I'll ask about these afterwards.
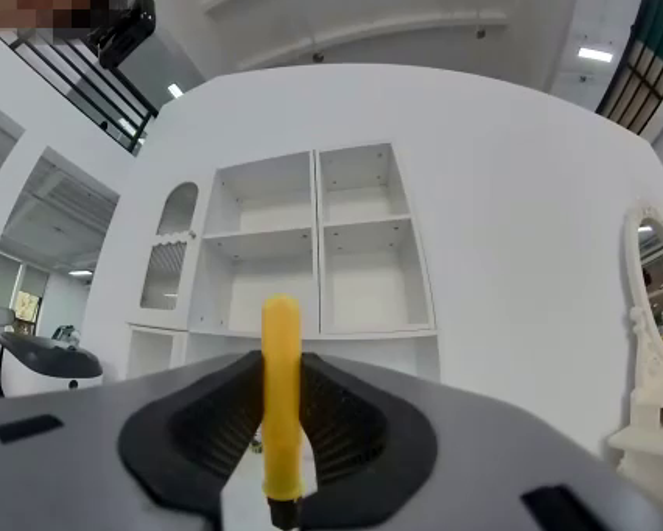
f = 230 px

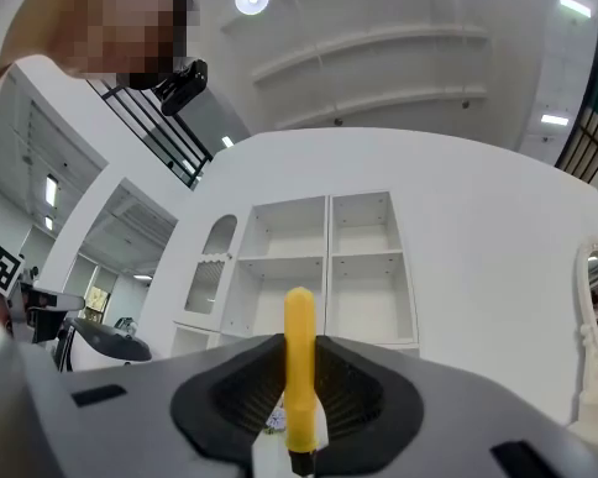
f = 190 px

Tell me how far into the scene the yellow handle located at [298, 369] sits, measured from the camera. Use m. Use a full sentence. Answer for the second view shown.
The yellow handle located at [298, 369] is at a depth of 0.10 metres.

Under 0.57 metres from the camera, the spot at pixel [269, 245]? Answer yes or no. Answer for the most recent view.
no

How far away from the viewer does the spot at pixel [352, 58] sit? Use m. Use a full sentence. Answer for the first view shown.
Looking through the camera, the spot at pixel [352, 58] is about 3.54 metres away.

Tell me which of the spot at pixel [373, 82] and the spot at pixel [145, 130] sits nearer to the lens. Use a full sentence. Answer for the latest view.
Depth-wise, of the spot at pixel [373, 82] and the spot at pixel [145, 130], the nearer is the spot at pixel [145, 130].

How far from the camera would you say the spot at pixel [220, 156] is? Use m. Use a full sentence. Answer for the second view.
The z-distance from the camera to the spot at pixel [220, 156] is 2.53 metres.

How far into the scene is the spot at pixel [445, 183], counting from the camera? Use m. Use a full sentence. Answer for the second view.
In camera coordinates, the spot at pixel [445, 183] has a depth of 0.93 metres.

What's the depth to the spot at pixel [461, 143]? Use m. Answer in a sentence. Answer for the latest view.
The distance between the camera and the spot at pixel [461, 143] comes out to 1.06 metres.

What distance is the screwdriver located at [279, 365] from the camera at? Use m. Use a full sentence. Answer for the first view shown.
The screwdriver located at [279, 365] lies at roughly 0.11 metres from the camera.

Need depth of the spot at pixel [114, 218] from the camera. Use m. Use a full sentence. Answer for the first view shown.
The distance from the camera to the spot at pixel [114, 218] is 1.39 metres.

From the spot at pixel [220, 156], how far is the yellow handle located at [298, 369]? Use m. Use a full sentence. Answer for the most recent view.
The spot at pixel [220, 156] and the yellow handle located at [298, 369] are 3.00 metres apart.

